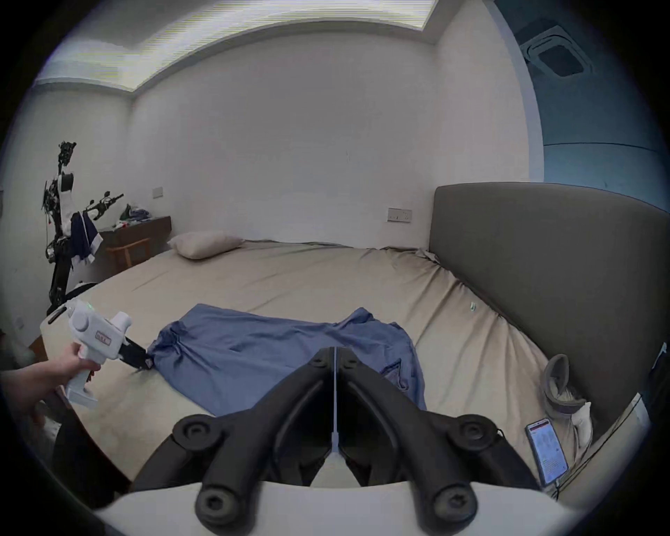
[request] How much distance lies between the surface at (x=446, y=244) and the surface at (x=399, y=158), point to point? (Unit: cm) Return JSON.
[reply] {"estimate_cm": 67.0}
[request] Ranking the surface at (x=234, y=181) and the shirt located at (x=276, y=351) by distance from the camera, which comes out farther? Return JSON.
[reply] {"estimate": "surface at (x=234, y=181)"}
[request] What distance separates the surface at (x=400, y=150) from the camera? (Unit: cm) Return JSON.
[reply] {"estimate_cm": 117.7}
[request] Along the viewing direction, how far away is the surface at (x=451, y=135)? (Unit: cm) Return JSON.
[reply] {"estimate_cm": 107.9}
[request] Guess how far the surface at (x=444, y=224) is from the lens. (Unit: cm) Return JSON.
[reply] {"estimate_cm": 110.9}
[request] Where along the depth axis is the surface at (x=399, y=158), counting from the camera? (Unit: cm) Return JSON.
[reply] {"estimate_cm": 120.1}
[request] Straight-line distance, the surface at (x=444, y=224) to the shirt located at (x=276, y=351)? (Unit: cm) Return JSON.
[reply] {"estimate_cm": 116.9}
